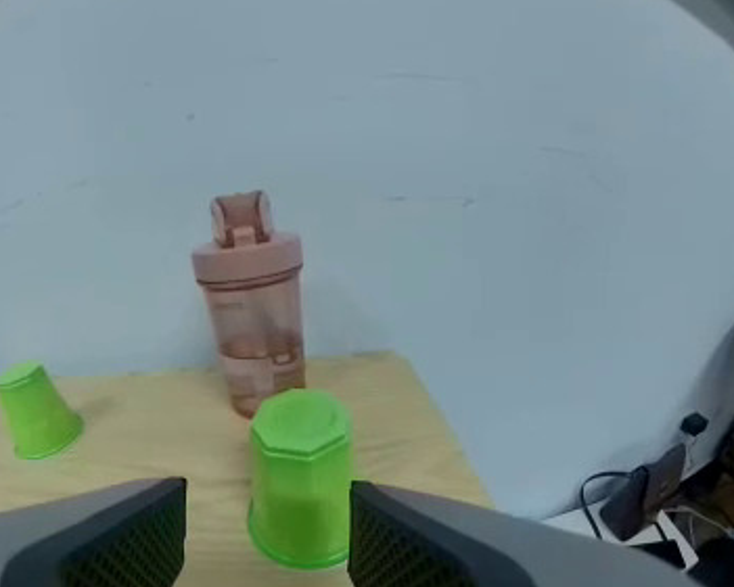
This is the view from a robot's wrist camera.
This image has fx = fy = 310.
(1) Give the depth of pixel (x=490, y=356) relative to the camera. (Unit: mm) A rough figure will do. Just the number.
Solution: 450
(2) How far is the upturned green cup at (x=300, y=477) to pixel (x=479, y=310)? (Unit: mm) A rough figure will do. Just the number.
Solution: 359
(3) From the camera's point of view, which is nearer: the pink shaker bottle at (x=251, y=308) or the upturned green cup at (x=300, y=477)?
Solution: upturned green cup
